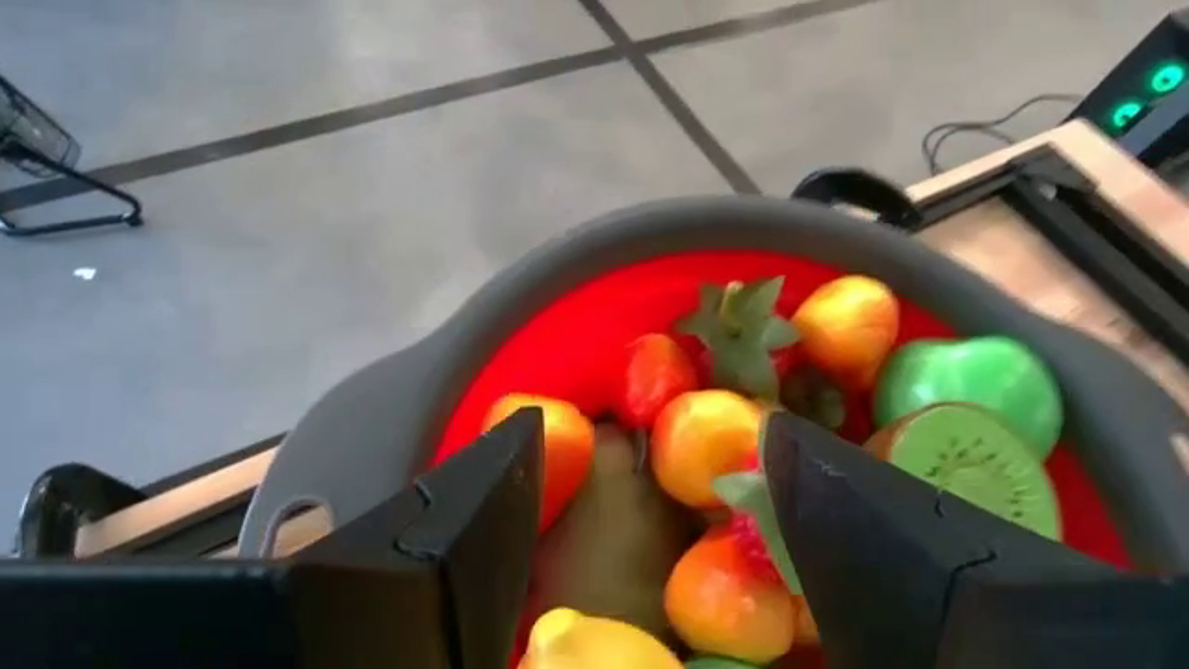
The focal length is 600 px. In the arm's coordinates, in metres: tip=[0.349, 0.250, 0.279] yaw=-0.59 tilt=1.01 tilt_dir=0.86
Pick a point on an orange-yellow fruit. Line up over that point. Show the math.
Orange-yellow fruit: pixel (708, 424)
Where the gripper would land: (601, 542)
Gap right in the image ≈ 0.024 m
Gap up in the image ≈ 0.023 m
Image right, in the arm's axes = (cos(yaw), sin(yaw)) = (cos(-0.59), sin(-0.59)) = (0.831, -0.556)
Image up, in the arm's axes = (-sin(yaw), cos(yaw)) = (0.556, 0.831)
Move = gap right · image right + gap up · image up = 0.024 · (0.831, -0.556) + 0.023 · (0.556, 0.831) = (0.033, 0.006) m
Target = tip + move = (0.349, 0.250) + (0.033, 0.006) = (0.382, 0.256) m
Distance to move = √(0.033² + 0.006²) = 0.034 m
Lined up before the move (within 0.02 m)? 0.034 ≥ 0.02, so no
